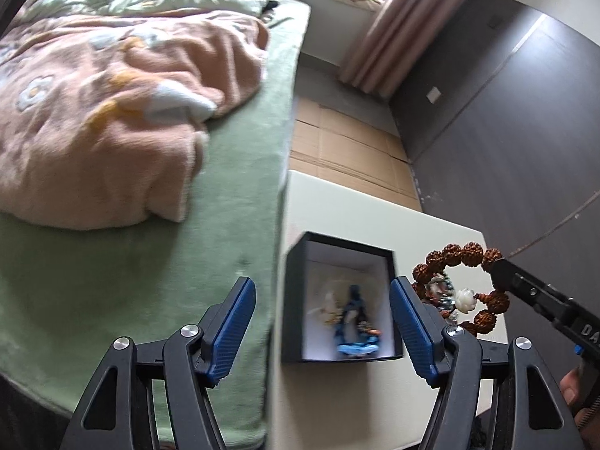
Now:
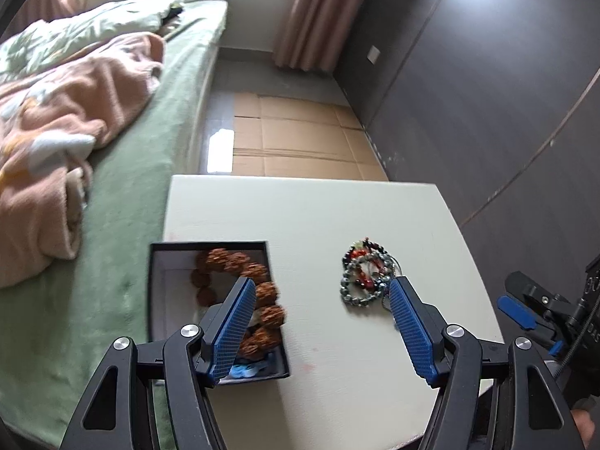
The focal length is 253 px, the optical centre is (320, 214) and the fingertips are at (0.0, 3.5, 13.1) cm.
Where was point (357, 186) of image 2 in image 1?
[416, 215]
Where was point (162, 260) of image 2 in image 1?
[309, 249]
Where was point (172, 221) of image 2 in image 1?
[293, 213]
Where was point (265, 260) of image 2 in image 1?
[388, 266]
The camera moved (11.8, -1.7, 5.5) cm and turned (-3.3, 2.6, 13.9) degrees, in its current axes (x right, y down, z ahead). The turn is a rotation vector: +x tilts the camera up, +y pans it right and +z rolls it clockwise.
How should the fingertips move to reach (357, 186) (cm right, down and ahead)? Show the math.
Same point in image 1: (416, 215)
Lens distortion: too large to triangulate
Depth ~ 37.8 cm
Right of the camera = (x - centre x) * depth / focal length = (357 - 320) * 37.8 / 253 = 5.5 cm
Down from the camera = (y - centre y) * depth / focal length = (186 - 214) * 37.8 / 253 = -4.2 cm
From the fingertips = (right, down, depth) - fingertips = (5.5, -4.2, 37.8) - (0.0, 3.5, 13.1) = (5.5, -7.7, 24.7) cm
Between the fingers? no
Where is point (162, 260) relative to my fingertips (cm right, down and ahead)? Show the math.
Same point in image 1: (309, 249)
Lens distortion: too large to triangulate
Depth ~ 18.3 cm
Right of the camera ~ -13.6 cm
Down from the camera ~ 3.9 cm
From the fingertips = (right, down, depth) - fingertips = (-13.6, 3.9, 18.3) - (0.0, 3.5, 13.1) = (-13.6, 0.4, 5.2) cm
Between the fingers? no
